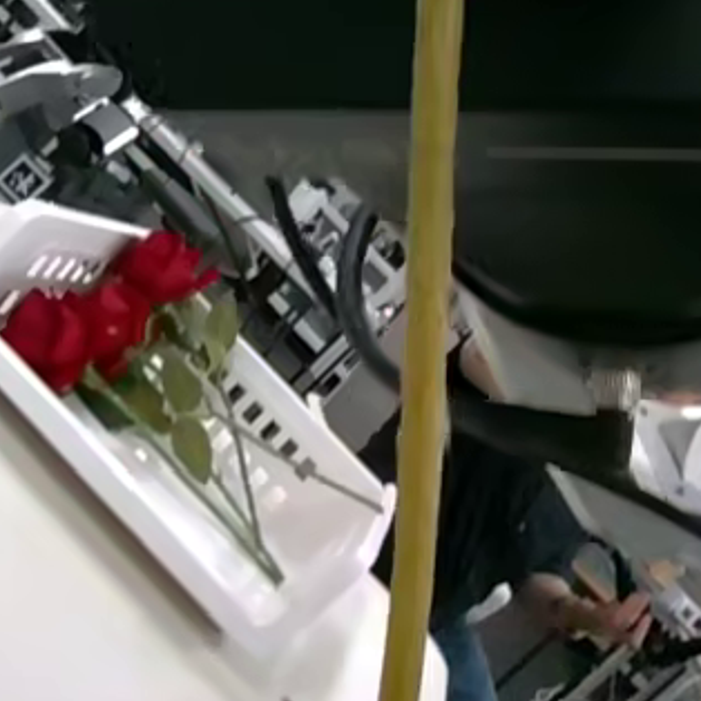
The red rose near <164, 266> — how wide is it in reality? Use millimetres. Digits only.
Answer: 76
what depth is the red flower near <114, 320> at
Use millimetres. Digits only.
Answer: 706
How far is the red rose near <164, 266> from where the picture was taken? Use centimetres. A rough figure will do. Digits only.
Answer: 79
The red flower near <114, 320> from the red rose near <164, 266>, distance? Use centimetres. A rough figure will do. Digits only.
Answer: 10
